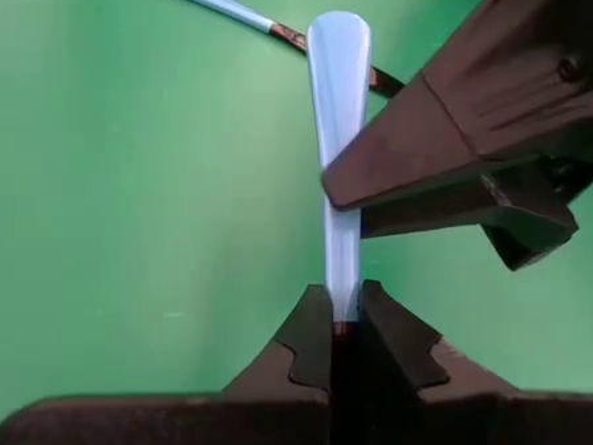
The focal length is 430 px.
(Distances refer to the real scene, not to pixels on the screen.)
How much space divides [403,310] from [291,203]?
0.506 ft

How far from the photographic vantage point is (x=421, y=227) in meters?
0.13

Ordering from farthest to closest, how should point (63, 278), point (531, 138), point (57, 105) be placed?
point (57, 105) → point (63, 278) → point (531, 138)

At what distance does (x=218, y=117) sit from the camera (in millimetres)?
242

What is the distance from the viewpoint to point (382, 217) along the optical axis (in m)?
0.13

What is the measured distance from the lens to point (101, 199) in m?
0.20

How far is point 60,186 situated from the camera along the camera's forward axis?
20.1 centimetres

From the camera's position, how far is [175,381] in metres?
0.18

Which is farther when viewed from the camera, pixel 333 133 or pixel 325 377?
pixel 333 133

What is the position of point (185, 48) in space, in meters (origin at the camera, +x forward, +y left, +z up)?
(0.253, 0.066, 0.103)

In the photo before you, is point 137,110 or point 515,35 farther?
point 137,110

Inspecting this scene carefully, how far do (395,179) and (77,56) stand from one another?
0.674 feet

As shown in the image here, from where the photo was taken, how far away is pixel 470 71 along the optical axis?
0.329 feet

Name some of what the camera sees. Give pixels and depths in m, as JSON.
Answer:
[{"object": "light blue plastic-handled utensil", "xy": [338, 129], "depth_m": 0.113}]

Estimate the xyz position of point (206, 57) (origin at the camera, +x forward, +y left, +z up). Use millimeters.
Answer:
(256, 54, 98)

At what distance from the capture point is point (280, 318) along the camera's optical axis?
8.30 inches

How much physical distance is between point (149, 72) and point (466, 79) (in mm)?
191

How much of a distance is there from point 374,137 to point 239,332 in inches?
5.11
